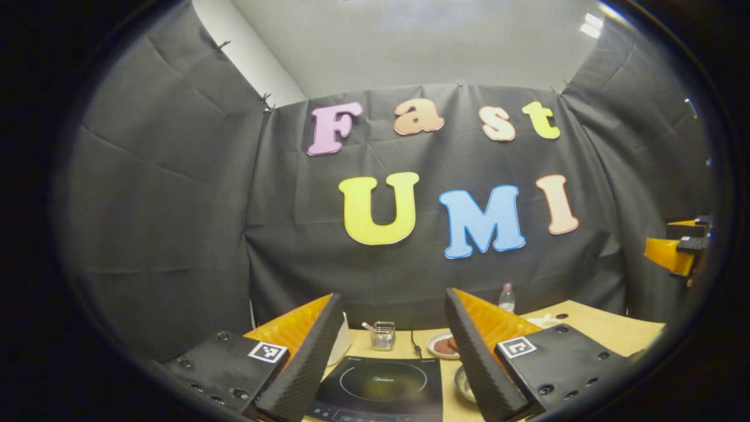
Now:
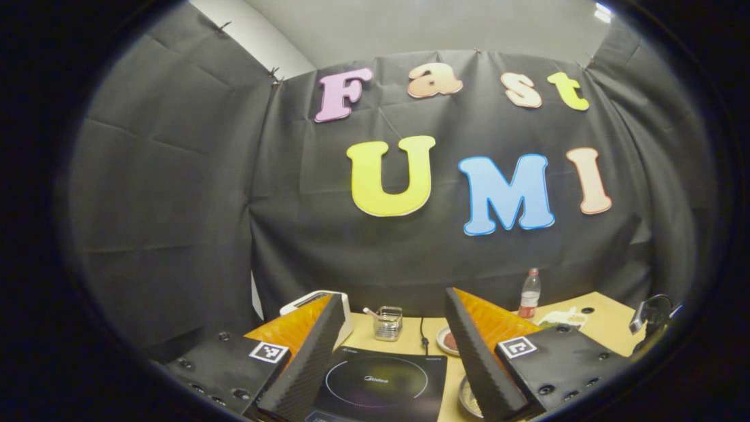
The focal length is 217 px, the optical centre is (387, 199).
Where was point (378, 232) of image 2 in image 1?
[368, 257]
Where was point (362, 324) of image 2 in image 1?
[359, 338]
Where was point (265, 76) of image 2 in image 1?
[257, 102]
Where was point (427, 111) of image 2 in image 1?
[412, 147]
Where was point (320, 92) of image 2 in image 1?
[312, 124]
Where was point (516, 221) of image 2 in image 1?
[491, 244]
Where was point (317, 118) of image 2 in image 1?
[310, 151]
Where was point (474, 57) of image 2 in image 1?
[455, 91]
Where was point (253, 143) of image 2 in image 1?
[248, 170]
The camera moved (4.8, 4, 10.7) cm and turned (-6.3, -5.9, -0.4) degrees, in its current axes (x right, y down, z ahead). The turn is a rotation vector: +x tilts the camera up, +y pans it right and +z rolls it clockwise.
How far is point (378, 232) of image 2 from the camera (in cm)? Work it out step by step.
Same point in image 1: (368, 257)
Lens distortion: too large to triangulate
Depth ≈ 77.8 cm
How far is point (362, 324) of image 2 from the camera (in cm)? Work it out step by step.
Same point in image 1: (359, 338)
Lens distortion: too large to triangulate
Depth ≈ 67.6 cm
